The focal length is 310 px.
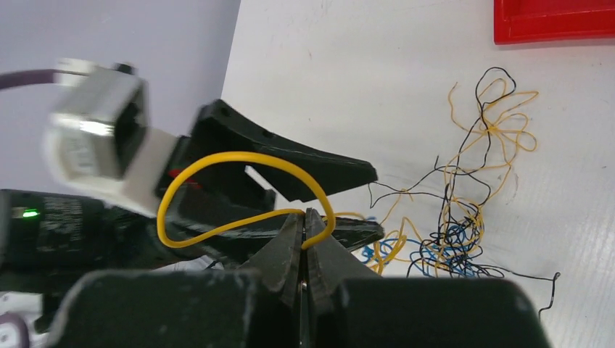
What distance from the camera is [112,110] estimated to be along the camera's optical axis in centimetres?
14.4

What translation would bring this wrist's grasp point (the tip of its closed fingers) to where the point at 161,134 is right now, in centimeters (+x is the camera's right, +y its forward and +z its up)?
(-8.9, 4.2, 4.4)

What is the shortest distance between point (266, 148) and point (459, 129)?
27.9cm

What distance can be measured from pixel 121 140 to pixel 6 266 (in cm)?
9.6

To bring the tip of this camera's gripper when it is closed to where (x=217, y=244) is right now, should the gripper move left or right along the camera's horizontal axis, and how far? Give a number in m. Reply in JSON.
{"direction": "left", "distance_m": 0.049}

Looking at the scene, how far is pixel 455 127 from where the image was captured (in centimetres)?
38.8

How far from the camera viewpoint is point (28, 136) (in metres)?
0.544

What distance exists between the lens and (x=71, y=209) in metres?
0.189

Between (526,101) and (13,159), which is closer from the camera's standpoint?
(526,101)

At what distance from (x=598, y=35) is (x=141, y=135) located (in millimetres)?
395

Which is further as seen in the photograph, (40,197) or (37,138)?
(37,138)

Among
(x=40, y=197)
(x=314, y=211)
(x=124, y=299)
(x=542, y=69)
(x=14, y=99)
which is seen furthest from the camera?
(x=14, y=99)

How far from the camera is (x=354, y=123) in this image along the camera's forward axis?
487mm

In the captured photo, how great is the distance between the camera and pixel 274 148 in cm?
21.1

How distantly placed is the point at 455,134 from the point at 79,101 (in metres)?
0.378

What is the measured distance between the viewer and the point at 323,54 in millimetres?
543

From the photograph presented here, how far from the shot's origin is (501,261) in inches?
13.50

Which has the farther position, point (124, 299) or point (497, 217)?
point (497, 217)

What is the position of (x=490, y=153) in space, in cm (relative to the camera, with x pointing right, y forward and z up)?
(21.1, 36.0, 2.7)

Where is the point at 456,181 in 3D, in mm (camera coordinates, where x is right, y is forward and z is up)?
(181, 381, -6)

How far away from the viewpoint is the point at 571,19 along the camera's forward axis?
0.289m

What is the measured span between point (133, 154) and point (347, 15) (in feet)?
1.504

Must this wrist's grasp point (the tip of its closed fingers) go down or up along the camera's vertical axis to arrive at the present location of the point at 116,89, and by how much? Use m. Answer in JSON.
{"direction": "up", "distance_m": 0.061}

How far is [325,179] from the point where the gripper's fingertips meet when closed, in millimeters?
80

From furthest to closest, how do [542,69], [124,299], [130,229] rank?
[542,69]
[130,229]
[124,299]

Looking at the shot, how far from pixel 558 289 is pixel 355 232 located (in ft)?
0.873

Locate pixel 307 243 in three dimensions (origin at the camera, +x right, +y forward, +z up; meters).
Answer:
(0.000, 0.099, -0.021)
